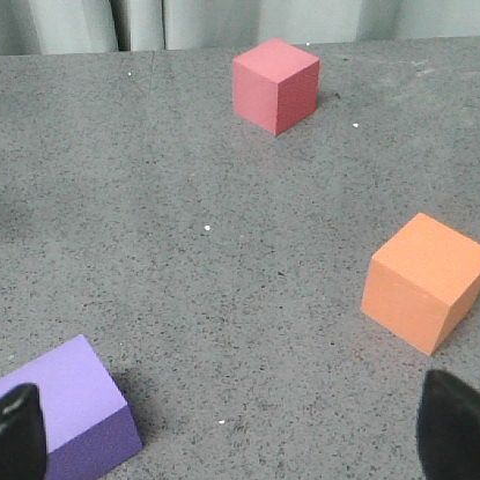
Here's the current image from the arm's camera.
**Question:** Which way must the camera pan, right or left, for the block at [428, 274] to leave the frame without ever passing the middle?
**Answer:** Left.

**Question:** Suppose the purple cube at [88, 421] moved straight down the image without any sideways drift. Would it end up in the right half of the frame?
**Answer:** No.

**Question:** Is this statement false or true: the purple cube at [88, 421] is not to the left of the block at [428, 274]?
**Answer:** False.

